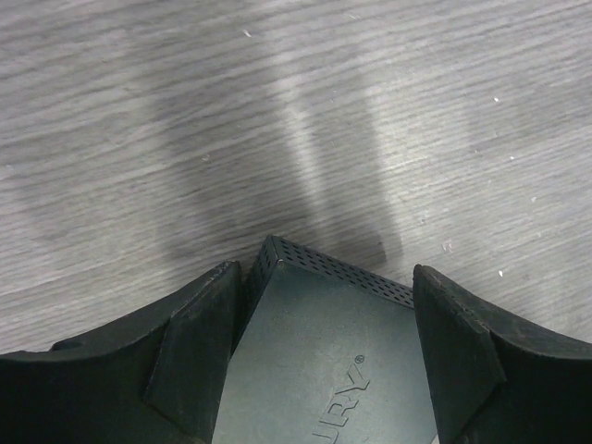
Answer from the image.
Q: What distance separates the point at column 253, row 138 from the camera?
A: 13.9 cm
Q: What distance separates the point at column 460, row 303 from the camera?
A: 9.5 cm
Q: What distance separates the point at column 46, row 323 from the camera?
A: 14.7 cm
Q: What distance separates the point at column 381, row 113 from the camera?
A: 14.3 cm
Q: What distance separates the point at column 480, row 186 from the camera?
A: 15.9 cm
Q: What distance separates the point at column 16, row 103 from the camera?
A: 12.5 cm
